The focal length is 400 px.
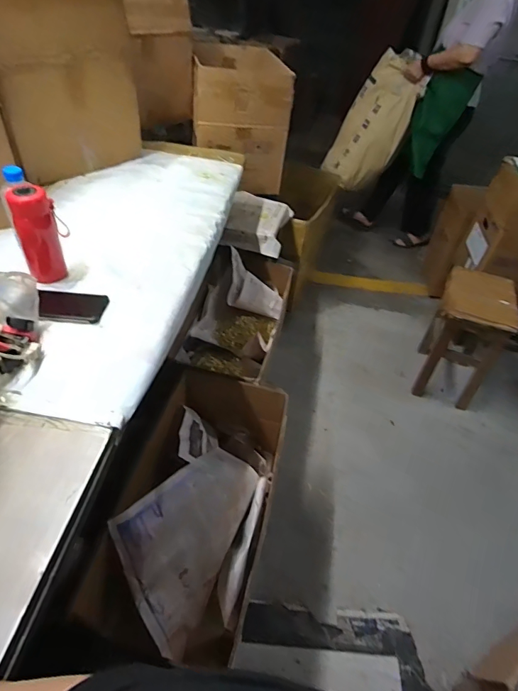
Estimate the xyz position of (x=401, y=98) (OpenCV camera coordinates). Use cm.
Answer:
(76.5, -131.9, 215.8)

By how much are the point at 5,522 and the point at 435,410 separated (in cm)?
159.8

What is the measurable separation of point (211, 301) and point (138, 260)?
0.53 m

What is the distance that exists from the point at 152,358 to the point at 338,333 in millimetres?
1630

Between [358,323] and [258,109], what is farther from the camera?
[358,323]

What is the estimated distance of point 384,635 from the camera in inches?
42.76

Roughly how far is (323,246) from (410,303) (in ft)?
2.29

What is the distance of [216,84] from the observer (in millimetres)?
1437

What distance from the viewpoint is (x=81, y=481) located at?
519 millimetres

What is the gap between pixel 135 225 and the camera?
103.3 centimetres

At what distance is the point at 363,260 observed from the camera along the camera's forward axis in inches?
97.85

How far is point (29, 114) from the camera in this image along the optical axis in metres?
1.03

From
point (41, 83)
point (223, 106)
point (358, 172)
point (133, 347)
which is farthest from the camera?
point (358, 172)

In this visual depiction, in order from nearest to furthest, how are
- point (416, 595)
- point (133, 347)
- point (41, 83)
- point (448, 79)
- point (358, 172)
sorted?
point (133, 347), point (41, 83), point (416, 595), point (448, 79), point (358, 172)

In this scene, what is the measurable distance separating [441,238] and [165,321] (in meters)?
2.02

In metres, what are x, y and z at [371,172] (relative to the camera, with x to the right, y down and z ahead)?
(0.689, -1.064, 2.473)

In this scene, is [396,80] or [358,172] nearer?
[396,80]

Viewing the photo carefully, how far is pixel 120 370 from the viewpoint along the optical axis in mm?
666

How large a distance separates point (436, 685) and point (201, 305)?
4.098 feet

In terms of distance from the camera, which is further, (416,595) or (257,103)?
(257,103)

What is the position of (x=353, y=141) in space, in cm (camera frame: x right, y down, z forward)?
(55.7, -120.9, 239.0)

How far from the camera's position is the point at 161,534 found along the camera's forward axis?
83.4 centimetres

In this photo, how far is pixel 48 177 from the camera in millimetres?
1149
